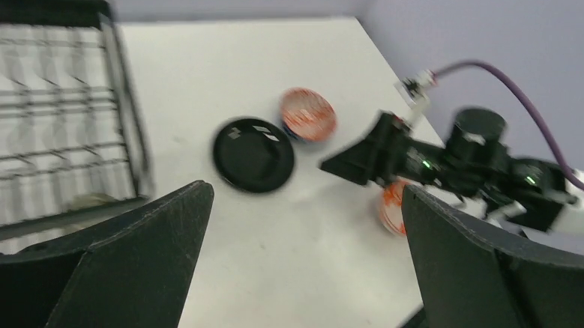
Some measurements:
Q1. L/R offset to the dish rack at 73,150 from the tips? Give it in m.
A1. 0.335 metres to the left

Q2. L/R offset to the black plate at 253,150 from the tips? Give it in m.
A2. 0.111 metres to the left

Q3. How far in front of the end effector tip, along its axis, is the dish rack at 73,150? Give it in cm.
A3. approximately 20.0 centimetres

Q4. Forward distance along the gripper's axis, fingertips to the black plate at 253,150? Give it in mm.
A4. approximately 287 millimetres

